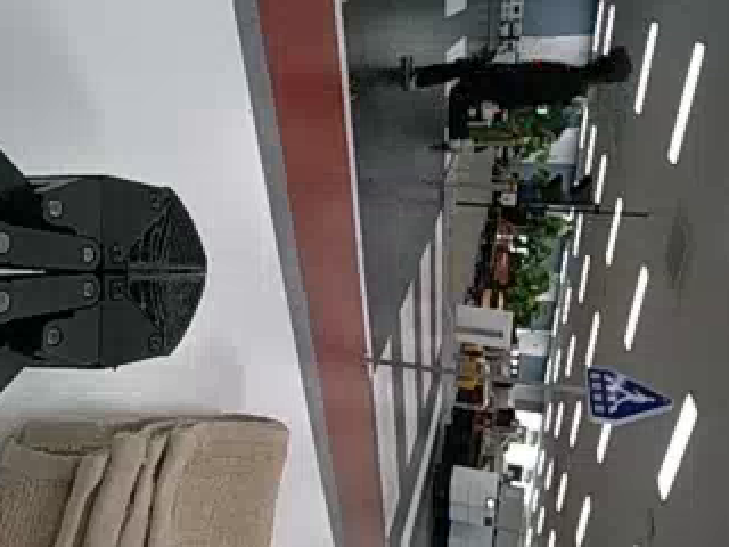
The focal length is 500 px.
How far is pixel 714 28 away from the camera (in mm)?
4775

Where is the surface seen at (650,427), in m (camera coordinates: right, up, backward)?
(3.197, -1.721, -5.448)

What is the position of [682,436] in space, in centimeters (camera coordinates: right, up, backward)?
(298.3, -153.0, -456.4)

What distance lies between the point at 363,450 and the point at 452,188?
4134 mm

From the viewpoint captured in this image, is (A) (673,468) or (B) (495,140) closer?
(A) (673,468)

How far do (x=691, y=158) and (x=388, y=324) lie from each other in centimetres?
367.6

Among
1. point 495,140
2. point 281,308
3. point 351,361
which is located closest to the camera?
point 281,308

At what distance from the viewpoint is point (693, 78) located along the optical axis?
16.825ft

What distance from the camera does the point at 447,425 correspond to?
29.713 ft

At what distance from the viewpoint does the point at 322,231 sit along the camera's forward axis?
271.1 centimetres

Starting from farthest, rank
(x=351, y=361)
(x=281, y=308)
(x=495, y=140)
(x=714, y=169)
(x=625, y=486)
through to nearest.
(x=495, y=140), (x=625, y=486), (x=714, y=169), (x=351, y=361), (x=281, y=308)

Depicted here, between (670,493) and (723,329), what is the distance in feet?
6.10

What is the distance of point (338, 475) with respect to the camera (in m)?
3.35

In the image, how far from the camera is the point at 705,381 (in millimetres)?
4230

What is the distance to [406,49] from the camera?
419.7cm

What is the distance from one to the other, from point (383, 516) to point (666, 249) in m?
4.33

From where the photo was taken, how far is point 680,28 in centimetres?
586.9

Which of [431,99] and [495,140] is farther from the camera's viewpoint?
[495,140]

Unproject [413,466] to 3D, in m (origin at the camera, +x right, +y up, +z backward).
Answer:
(0.611, -2.397, -6.134)

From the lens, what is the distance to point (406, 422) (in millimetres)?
5516

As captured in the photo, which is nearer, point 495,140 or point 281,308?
point 281,308

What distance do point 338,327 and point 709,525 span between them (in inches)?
136.48

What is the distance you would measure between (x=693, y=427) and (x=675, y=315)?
126.2 centimetres
